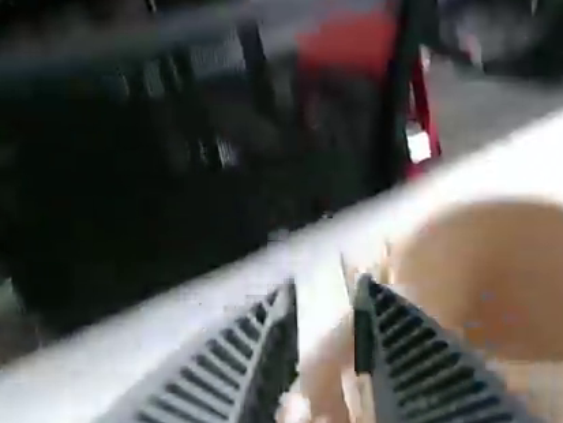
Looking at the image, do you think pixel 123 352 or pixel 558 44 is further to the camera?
pixel 558 44

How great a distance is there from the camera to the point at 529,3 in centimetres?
229.3

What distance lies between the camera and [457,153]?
1.74 metres

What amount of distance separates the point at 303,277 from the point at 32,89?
0.22 m

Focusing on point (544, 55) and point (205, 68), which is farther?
point (544, 55)

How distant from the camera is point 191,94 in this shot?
17.71 inches

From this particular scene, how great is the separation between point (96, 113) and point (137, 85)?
0.124ft

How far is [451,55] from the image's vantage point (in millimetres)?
2156

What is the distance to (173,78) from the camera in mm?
421

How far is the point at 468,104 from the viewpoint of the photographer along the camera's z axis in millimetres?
1938

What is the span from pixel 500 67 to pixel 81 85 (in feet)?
6.21

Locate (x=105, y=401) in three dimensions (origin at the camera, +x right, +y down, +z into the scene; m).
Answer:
(-0.110, 0.120, 0.409)

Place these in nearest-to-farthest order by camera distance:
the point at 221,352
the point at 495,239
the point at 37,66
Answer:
the point at 221,352 < the point at 495,239 < the point at 37,66

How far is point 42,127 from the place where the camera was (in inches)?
16.94

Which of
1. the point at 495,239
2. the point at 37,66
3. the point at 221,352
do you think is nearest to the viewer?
the point at 221,352

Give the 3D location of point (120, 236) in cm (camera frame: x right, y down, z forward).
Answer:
(-14.7, 2.3, 58.5)

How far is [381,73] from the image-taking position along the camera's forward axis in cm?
57.6

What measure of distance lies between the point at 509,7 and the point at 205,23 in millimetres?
2258

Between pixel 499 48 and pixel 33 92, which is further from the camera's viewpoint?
pixel 499 48

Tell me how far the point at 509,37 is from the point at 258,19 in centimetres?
201.4

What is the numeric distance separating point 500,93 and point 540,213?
1.88 metres

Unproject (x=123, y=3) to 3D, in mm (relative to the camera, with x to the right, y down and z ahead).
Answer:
(-300, -396, 1184)

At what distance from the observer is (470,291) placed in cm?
24.3
